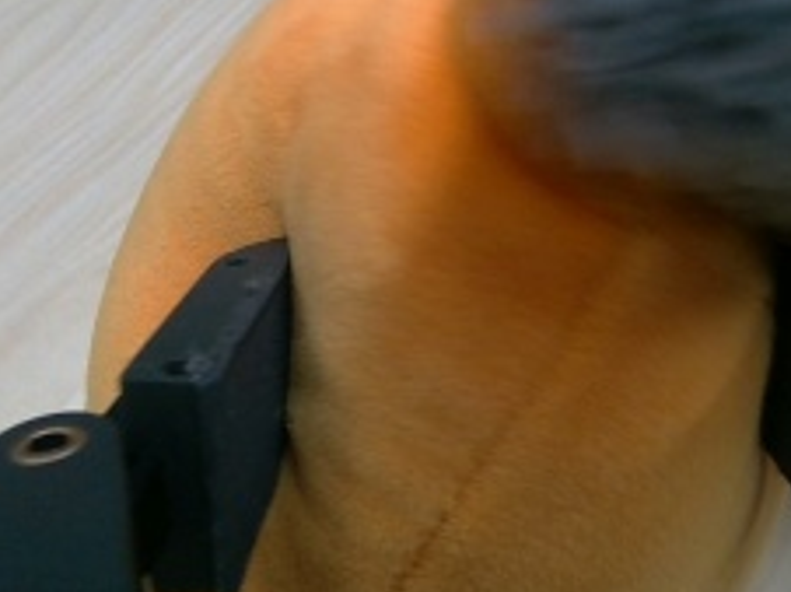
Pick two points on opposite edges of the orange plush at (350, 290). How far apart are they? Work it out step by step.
True span ≈ 8.3 cm
Edge pixels: (110, 290), (768, 290)
Span in the image = 768 - 110 = 658 px
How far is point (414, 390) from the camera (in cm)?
8.0
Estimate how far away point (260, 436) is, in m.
0.08
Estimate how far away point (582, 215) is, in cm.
7.7
